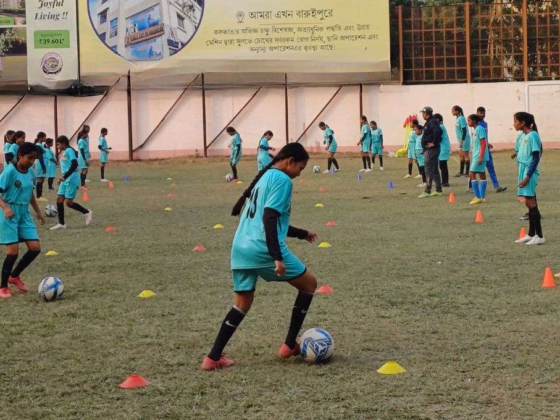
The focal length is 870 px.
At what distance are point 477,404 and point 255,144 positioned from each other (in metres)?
36.1

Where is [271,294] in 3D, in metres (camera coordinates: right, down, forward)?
(-0.09, 0.88, 9.16)

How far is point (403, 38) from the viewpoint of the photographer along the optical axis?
40517mm

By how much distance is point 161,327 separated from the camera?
25.5ft

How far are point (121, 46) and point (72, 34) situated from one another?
2.28m

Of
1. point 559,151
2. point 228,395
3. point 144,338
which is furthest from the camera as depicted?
point 559,151

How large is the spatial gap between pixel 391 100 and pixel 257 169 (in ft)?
36.2

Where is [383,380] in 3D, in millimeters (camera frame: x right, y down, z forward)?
(697, 1153, 5897)

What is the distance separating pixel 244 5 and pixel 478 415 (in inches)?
1410

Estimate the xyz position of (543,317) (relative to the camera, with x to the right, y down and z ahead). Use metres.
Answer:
(2.33, 0.95, 7.70)

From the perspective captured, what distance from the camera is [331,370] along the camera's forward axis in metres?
6.23

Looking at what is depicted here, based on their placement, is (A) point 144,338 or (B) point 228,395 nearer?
(B) point 228,395

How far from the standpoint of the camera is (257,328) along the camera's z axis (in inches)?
299

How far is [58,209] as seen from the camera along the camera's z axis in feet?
52.4

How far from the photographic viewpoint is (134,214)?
18.1m

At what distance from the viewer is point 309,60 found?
1541 inches

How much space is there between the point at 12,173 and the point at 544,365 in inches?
239

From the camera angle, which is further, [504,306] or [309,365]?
[504,306]

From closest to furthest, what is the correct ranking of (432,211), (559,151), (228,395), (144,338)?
1. (228,395)
2. (144,338)
3. (432,211)
4. (559,151)

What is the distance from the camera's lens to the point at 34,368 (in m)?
6.51

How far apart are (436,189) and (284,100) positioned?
2193 centimetres

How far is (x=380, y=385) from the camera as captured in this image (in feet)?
19.0

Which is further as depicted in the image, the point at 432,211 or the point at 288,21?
the point at 288,21
